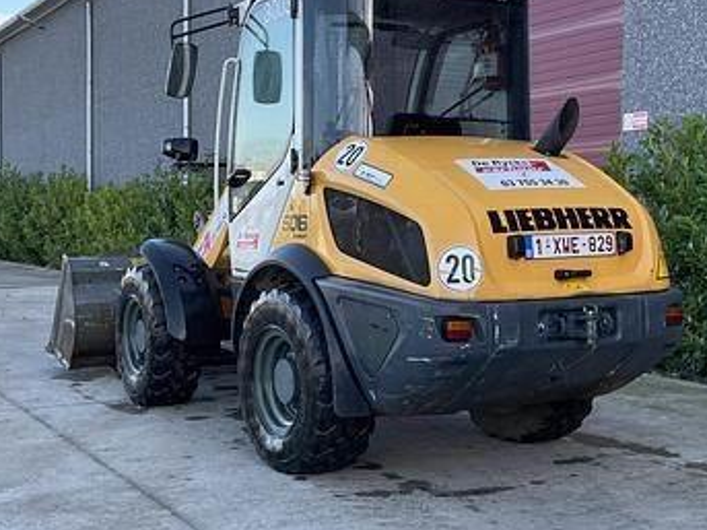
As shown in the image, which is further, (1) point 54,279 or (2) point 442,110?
(1) point 54,279

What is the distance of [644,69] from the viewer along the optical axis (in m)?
9.00

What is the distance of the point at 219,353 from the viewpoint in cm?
646

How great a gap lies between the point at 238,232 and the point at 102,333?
235cm

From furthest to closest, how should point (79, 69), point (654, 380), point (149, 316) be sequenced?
point (79, 69)
point (654, 380)
point (149, 316)

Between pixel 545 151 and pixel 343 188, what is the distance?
42.6 inches

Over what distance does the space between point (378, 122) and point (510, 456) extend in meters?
1.90

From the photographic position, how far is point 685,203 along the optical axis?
7679 millimetres

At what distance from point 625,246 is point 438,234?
996 millimetres

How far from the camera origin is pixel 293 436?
193 inches

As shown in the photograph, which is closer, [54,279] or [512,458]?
[512,458]

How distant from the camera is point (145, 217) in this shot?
16908 mm

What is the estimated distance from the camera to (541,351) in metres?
4.38

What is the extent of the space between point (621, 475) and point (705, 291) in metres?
2.76

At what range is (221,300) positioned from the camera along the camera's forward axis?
20.8 ft

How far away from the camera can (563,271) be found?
4.53 metres

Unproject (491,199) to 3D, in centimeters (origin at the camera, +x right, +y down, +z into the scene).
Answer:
(60, -28, 448)

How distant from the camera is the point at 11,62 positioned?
29.4 meters

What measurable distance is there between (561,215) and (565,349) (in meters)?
0.60

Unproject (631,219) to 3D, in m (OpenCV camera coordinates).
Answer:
(1.30, -0.21, 4.86)

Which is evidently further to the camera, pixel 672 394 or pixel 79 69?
pixel 79 69

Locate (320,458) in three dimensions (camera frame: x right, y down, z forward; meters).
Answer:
(-0.16, 0.92, 4.88)

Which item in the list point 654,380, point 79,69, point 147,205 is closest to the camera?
point 654,380
